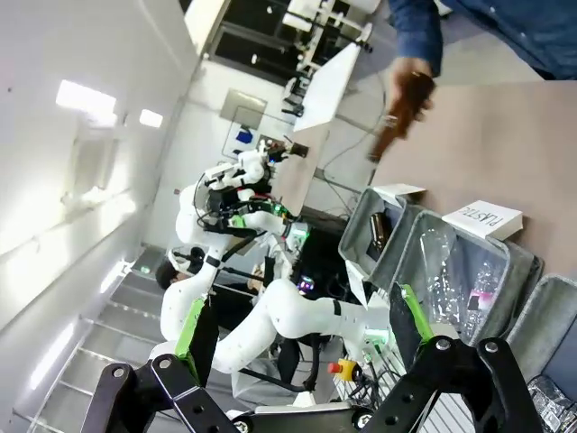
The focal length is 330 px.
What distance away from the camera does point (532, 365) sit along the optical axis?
0.321 meters

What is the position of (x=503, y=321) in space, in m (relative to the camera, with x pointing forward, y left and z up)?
(0.389, -0.322, -0.139)

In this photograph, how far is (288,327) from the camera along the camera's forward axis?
836 millimetres

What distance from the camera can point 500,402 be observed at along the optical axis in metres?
0.068

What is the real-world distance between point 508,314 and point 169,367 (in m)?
0.473

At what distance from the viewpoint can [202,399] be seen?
0.278 ft

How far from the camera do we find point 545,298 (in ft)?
0.999

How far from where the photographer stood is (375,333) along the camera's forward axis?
87.2 centimetres

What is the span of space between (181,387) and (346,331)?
2.816 feet

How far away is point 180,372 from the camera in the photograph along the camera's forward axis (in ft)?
0.313

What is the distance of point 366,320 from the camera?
2.910 feet

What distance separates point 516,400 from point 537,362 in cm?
39.7

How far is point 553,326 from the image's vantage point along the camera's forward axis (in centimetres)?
30.5

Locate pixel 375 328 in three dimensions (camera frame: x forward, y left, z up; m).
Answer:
(0.875, -0.263, -0.291)

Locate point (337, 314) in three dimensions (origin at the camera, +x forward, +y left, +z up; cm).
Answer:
(88.3, -15.3, -24.6)

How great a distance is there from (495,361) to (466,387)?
1.4 centimetres
